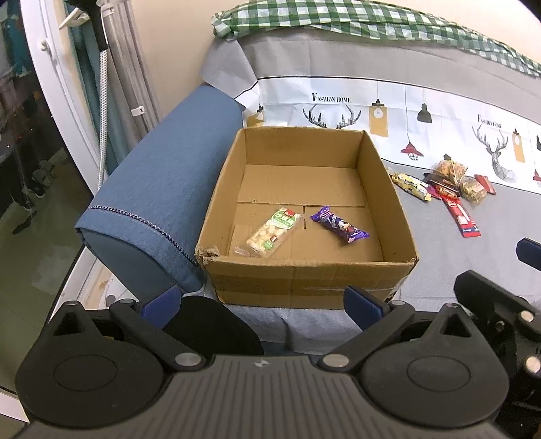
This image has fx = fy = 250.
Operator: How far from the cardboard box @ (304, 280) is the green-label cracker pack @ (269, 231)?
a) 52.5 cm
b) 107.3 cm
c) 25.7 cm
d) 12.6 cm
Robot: d
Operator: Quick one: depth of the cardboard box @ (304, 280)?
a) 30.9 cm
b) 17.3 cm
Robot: a
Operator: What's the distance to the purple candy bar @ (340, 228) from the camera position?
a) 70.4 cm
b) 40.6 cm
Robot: b
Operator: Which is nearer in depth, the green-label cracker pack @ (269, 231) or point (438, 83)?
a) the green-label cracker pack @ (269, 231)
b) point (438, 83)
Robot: a
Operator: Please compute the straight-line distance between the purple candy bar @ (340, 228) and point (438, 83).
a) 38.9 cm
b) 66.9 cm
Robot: b
